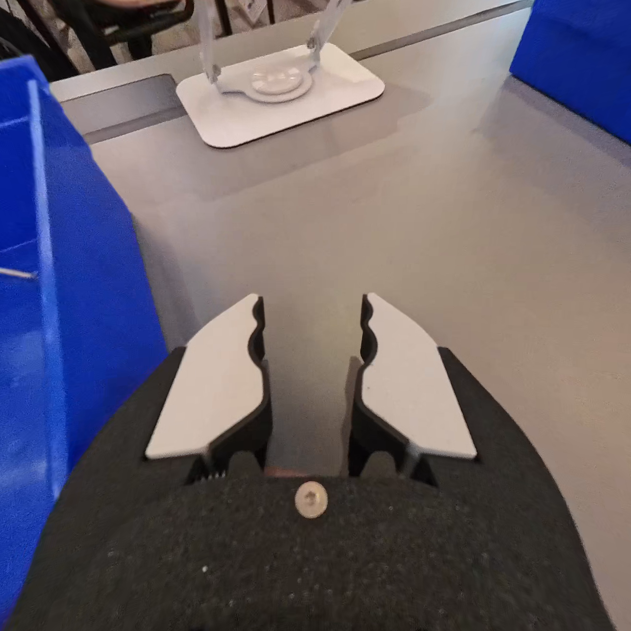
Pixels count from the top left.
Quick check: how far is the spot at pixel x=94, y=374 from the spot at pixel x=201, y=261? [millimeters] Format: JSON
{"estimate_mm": 142}
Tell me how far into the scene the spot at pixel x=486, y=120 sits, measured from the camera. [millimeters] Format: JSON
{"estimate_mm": 283}
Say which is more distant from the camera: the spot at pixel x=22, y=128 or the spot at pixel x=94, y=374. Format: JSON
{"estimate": "spot at pixel x=22, y=128"}
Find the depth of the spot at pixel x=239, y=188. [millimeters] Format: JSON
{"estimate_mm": 254}
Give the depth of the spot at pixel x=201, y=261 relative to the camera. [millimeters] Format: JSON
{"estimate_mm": 216}
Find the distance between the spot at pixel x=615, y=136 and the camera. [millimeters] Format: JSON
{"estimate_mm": 260}
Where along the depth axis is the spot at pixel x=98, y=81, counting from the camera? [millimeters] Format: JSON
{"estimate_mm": 360}
